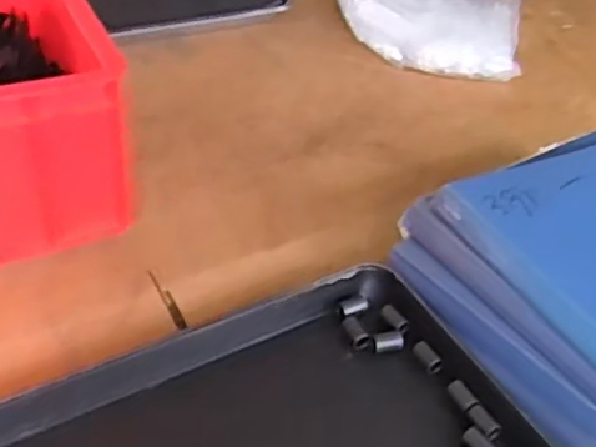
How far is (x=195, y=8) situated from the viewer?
2.950 ft

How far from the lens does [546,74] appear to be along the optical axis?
2.773 feet

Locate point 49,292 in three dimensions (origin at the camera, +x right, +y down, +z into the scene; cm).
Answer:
(-17.5, 4.8, 56.7)

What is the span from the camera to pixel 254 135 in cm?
72.3

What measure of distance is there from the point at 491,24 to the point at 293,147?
1.017ft

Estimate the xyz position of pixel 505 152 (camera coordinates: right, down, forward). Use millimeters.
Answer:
(194, -66, 710)

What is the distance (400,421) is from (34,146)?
0.986 ft

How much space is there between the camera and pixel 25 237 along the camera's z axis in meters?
0.574

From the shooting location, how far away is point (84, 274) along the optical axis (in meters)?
0.579

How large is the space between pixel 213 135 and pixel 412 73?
9.59 inches

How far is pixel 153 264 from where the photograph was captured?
594 millimetres

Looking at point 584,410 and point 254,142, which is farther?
point 254,142

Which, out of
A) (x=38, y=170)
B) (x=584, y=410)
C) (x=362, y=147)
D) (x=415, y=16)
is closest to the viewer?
(x=584, y=410)

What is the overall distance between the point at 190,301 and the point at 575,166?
1.025 ft

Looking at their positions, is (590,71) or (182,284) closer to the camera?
(182,284)

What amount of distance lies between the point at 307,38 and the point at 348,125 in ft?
0.524

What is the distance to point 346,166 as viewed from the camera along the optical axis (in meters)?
0.694

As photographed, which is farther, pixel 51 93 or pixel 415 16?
pixel 415 16

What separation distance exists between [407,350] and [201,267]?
17.1 cm

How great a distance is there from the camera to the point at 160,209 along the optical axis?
0.643 metres

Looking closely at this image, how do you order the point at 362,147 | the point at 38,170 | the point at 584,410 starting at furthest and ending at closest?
the point at 362,147 → the point at 38,170 → the point at 584,410

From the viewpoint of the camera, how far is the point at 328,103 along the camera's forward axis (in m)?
0.766

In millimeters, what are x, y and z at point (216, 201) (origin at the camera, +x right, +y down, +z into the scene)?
(-68, -19, 659)
